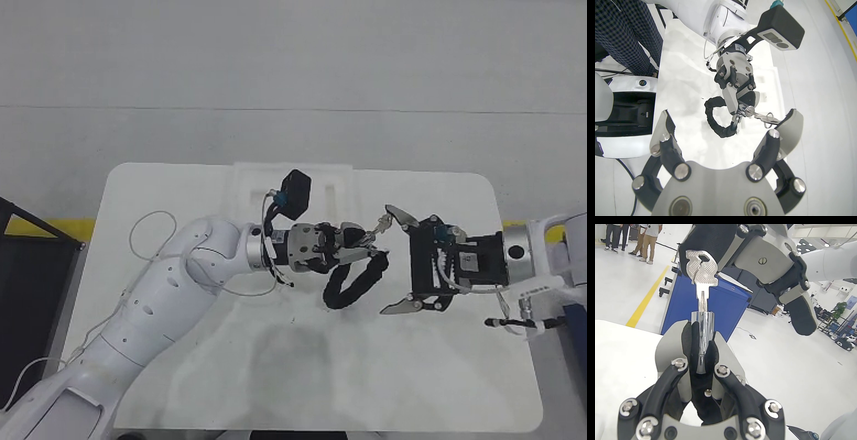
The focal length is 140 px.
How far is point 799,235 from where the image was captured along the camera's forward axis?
633.9 centimetres

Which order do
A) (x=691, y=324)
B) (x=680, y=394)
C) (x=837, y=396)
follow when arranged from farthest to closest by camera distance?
(x=837, y=396), (x=691, y=324), (x=680, y=394)

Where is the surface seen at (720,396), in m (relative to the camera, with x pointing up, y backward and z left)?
(-0.039, -0.084, 0.003)

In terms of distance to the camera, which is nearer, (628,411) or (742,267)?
(628,411)

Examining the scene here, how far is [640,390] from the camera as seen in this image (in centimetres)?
33.2

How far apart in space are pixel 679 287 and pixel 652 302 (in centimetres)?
136.3

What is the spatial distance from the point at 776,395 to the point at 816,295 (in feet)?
21.686

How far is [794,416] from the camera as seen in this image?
4.938 ft

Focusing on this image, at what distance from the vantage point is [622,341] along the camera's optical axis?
43.2 centimetres

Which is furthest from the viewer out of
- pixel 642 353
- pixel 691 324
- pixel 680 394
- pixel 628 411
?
pixel 642 353

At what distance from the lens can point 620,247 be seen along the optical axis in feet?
13.275

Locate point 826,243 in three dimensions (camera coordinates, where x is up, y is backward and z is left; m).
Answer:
(3.569, -6.002, -4.014)

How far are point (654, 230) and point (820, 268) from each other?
4.554m

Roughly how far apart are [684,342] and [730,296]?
41.69 inches

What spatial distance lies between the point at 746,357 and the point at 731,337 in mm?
493

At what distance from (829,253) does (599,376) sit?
674 millimetres

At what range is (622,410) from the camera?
57 mm

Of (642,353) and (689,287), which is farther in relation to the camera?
(689,287)

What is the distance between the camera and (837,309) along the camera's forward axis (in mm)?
5976

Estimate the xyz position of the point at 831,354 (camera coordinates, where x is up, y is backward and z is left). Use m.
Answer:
(-0.575, -3.895, -2.688)

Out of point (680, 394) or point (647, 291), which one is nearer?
point (680, 394)

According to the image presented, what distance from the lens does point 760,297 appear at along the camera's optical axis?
456.8 centimetres

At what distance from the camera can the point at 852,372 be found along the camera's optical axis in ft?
11.162
